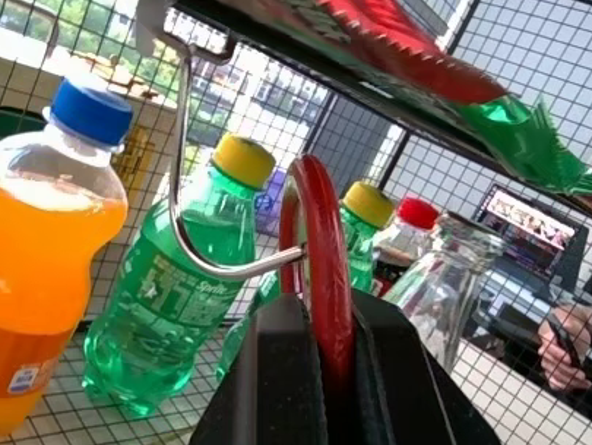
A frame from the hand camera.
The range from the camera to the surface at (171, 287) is 29 centimeters.
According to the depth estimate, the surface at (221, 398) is 7 centimeters from the camera.
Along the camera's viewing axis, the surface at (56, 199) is 22 centimeters out.
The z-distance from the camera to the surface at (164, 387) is 32 centimeters.
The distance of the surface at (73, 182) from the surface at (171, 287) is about 9 centimeters.
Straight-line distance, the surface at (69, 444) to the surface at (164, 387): 6 centimeters.
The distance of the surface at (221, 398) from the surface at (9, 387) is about 21 centimeters.
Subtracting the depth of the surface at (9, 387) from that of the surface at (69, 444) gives 5 centimeters.
